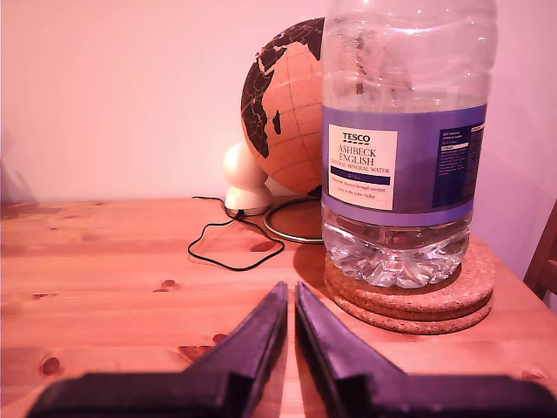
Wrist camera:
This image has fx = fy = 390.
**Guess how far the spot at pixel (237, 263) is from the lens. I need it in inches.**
About 21.3 in.

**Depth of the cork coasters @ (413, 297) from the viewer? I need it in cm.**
About 39.6 cm.

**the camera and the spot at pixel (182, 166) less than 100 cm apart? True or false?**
True.

